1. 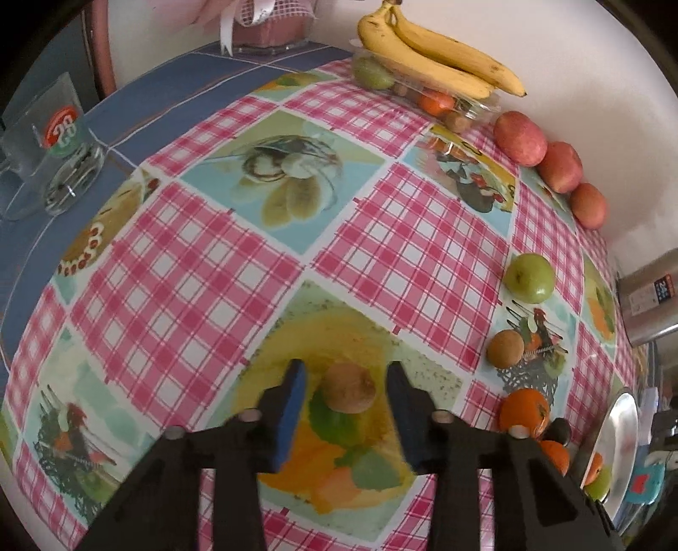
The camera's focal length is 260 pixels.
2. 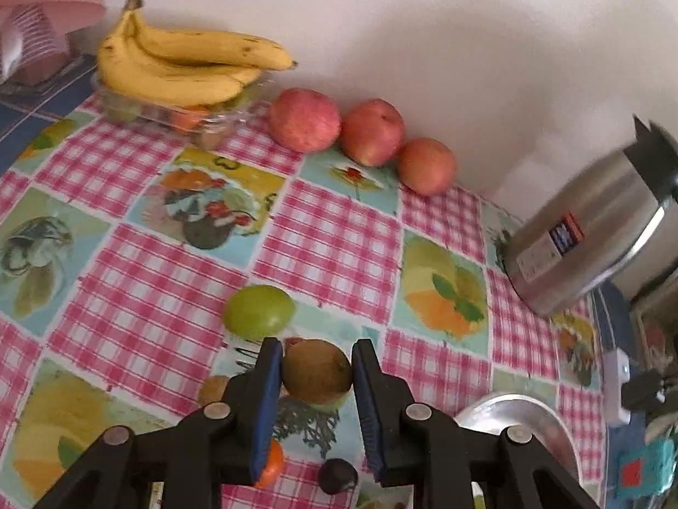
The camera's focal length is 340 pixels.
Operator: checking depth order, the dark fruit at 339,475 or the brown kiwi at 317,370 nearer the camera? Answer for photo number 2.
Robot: The brown kiwi
